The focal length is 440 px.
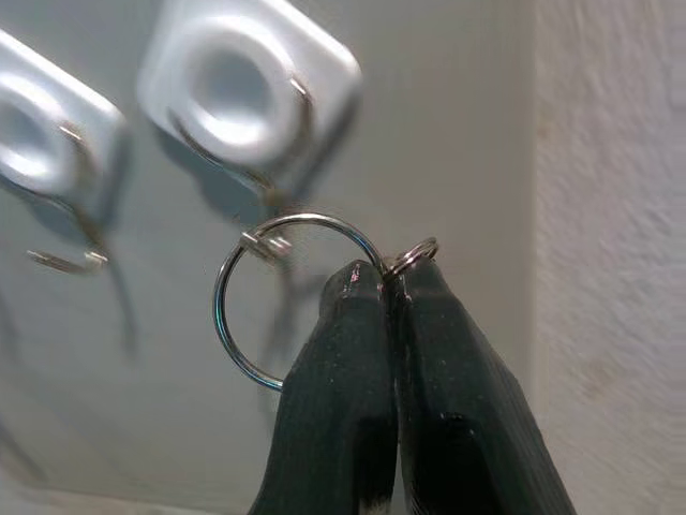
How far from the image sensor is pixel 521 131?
3.48 inches

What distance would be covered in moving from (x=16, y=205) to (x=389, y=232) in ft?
0.374

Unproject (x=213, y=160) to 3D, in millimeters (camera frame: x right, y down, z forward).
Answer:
(-30, -21, 100)

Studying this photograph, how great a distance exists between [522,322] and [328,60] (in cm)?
8.1

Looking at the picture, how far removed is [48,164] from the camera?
0.361 feet

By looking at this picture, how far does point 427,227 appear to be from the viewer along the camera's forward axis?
10.3cm

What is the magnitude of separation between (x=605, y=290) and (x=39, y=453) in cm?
27.5

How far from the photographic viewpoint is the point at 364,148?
9.7 cm

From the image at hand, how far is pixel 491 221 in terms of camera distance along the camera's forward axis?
0.100m

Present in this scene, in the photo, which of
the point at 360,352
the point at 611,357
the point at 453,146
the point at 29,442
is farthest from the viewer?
the point at 29,442

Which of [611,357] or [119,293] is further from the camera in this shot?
[119,293]

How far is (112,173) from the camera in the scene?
0.116 meters

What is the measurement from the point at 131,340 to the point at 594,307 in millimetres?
148

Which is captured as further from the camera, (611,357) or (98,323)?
(98,323)

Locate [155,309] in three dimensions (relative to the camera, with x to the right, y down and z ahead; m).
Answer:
(-0.062, 0.019, 0.142)

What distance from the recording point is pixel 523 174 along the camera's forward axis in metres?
0.093

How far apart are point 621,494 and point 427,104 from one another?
0.143 metres

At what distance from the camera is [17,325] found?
0.546 ft

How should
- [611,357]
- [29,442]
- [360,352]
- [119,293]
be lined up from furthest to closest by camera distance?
[29,442] > [119,293] > [611,357] > [360,352]

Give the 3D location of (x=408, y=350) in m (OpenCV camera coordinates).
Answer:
(0.011, 0.016, 0.071)

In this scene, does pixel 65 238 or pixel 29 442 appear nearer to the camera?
pixel 65 238

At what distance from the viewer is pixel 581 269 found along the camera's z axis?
103mm

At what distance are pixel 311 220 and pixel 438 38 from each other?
0.164 ft
